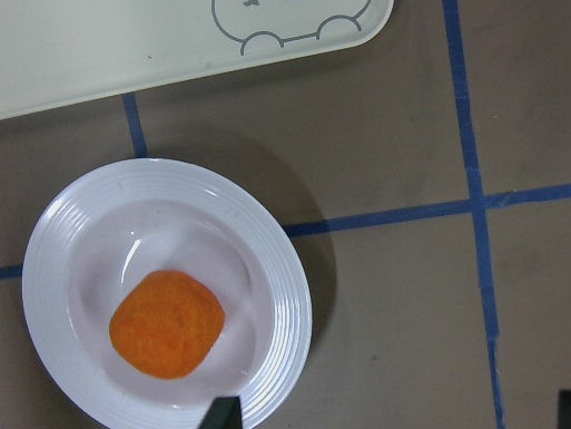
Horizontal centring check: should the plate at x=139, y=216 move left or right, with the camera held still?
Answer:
right
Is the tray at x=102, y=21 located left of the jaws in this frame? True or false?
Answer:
true
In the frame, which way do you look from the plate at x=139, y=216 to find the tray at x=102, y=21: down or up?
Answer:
up
